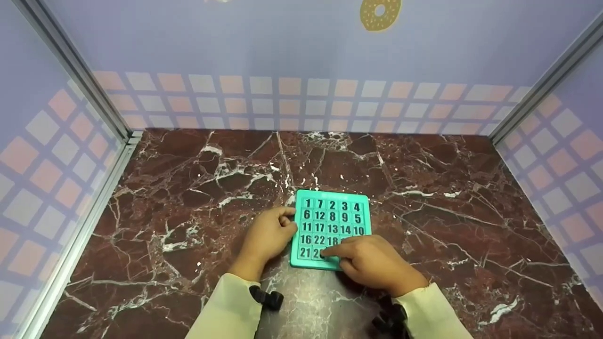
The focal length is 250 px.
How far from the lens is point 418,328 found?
1.332 ft

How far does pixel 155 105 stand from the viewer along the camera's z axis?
704mm

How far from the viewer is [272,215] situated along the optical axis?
1.709ft

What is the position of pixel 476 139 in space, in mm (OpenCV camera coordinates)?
(571, -115, 817)

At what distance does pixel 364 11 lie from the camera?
54.0 centimetres

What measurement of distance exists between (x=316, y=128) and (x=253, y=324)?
565 mm

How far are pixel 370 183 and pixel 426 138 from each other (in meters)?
0.296

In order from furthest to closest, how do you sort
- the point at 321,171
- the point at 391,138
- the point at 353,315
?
1. the point at 391,138
2. the point at 321,171
3. the point at 353,315

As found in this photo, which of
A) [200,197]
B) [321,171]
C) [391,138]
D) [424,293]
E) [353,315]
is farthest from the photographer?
[391,138]

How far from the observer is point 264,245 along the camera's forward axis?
0.482m

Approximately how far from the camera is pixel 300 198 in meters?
0.633

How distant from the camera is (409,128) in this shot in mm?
812

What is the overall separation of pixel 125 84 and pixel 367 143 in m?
0.695

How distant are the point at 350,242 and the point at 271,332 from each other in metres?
0.225

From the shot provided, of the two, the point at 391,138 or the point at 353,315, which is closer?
the point at 353,315

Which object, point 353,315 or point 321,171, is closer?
point 353,315

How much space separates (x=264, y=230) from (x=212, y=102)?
422mm

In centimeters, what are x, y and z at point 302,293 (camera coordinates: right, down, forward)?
(-0.3, 24.4, 50.8)

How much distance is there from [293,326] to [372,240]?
0.733 ft

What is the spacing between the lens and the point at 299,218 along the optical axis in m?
0.596

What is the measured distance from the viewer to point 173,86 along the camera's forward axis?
660 millimetres

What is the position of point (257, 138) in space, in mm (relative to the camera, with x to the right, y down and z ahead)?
(-145, -111, 763)

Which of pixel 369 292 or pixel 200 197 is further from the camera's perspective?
pixel 200 197
